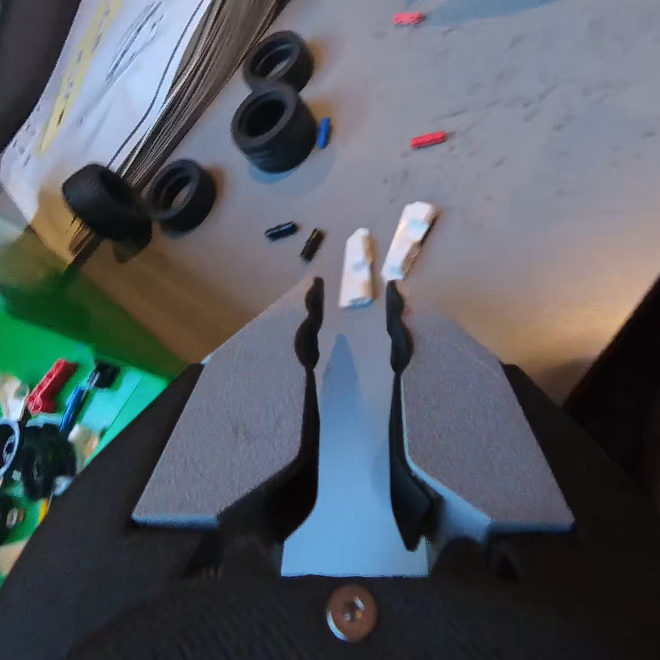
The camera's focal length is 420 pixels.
From where this photo was taken, how far away is point (249, 251)? Reply in plain English.
About 224 millimetres.

Please compare point (141, 116) and point (457, 411) and say which is nearer to the camera. Reply in plain English.
It looks like point (457, 411) is nearer.

Tell me how far into the scene point (45, 490) sits, measured from the camera. Reply in plain English.
204 millimetres.

What distance is point (395, 48) from the camera at? Reply in plain English.
I'd estimate 222 millimetres.

What's the distance from my viewpoint to point (649, 339)? Reply in plain English.
It's roughly 135 millimetres from the lens.

So how far away from us is point (122, 265) in this picture? Reply in plain English.
Depth: 270 millimetres.

Point (122, 265) from point (457, 411), distance? Reply in plain English.
Somewhere around 251 millimetres.

